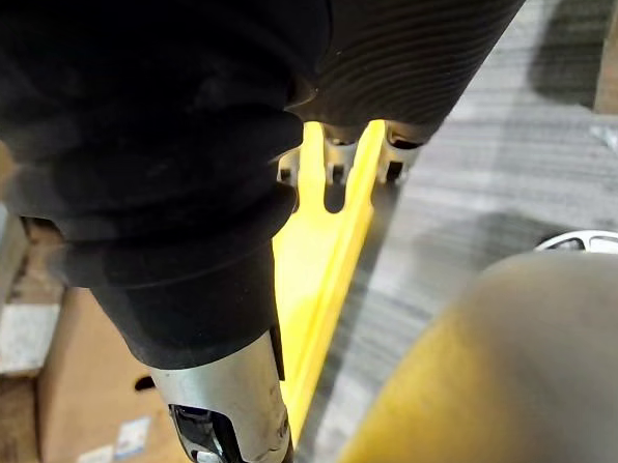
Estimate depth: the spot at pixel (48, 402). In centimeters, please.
39.8
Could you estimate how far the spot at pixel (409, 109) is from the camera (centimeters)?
9.8
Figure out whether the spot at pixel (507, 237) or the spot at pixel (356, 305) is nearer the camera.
spot at pixel (507, 237)
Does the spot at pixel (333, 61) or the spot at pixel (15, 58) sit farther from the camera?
spot at pixel (333, 61)
